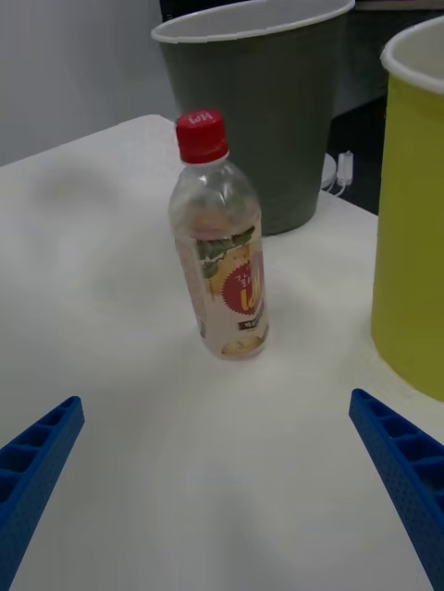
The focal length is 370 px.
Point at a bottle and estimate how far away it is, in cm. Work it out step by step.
Position in the image: (219, 269)
Edge pixels: (175, 241), (261, 229)
Size in the image = sqrt((261 - 175)^2 + (241 - 229)^2) = 87 px
Real size ≈ 6.3 cm
Depth = focal length * real size / size in the image = 370 * 6.3 / 87 = 26.8 cm
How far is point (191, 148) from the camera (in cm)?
22.2
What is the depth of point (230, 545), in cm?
24.0
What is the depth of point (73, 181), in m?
0.69
